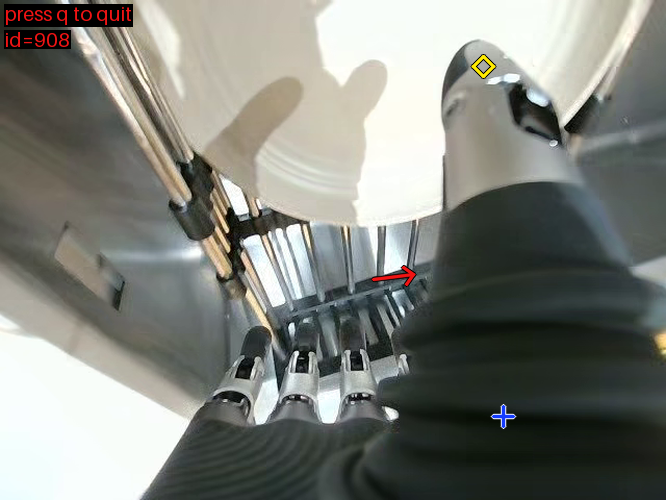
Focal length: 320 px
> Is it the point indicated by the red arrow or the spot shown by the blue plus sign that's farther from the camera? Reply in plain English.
Of the point indicated by the red arrow and the spot shown by the blue plus sign, the more distant from the viewpoint is the point indicated by the red arrow.
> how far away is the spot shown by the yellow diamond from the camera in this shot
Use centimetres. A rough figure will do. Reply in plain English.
The distance from the camera to the spot shown by the yellow diamond is 7cm.
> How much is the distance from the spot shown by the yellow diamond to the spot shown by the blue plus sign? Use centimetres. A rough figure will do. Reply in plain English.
From the spot shown by the yellow diamond to the spot shown by the blue plus sign it is 7cm.
